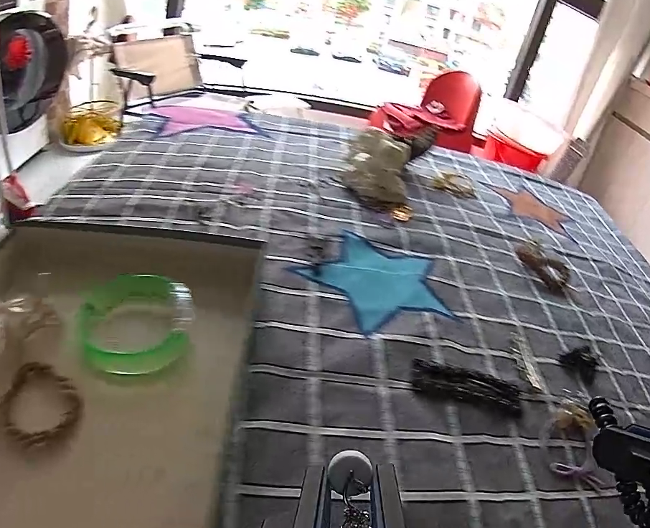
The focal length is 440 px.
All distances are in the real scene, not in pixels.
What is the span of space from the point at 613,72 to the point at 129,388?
95.32 inches

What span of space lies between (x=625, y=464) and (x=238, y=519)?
0.182 meters

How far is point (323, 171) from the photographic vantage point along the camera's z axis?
1.704 feet

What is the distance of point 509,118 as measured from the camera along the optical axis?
1.968 metres

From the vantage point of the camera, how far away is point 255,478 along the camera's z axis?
202 millimetres

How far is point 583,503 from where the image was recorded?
213mm

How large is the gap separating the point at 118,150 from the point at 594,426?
0.576 metres

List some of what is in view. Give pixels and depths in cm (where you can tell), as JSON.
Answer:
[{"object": "green bangle", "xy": [134, 328]}, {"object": "rope bracelet", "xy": [39, 404]}, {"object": "checked bed cover", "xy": [490, 460], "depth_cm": 23.3}, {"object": "tray", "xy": [203, 374], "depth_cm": 24.8}, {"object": "woven bracelet", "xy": [544, 263]}, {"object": "small earring", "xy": [351, 472], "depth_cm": 11.1}]

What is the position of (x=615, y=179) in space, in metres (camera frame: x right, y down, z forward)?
(1.402, -0.497, 1.832)

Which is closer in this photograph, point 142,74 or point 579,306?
point 579,306

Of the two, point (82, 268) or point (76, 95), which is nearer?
point (82, 268)

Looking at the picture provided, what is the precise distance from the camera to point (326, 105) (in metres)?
2.202

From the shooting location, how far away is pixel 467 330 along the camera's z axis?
0.329 meters

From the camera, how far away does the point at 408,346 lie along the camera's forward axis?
0.301 meters

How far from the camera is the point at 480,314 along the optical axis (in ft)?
1.143

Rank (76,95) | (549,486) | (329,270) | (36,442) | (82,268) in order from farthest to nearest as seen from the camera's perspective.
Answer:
(76,95) → (329,270) → (82,268) → (549,486) → (36,442)

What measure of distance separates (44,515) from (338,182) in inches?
16.85

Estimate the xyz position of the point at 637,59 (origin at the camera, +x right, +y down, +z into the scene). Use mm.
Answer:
(1552, -1189, 1718)
